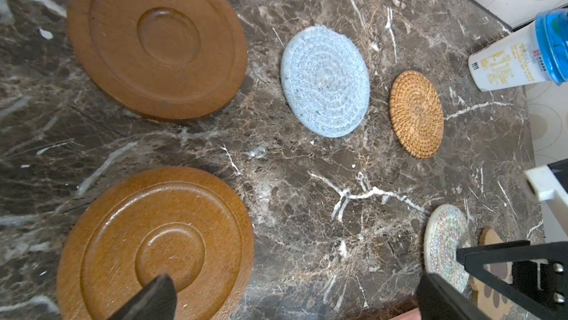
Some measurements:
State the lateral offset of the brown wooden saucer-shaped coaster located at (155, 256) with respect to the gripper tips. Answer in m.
left by 0.089
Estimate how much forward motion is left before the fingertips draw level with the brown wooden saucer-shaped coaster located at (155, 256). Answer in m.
0.048
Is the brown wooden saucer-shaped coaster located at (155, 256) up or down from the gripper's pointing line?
down
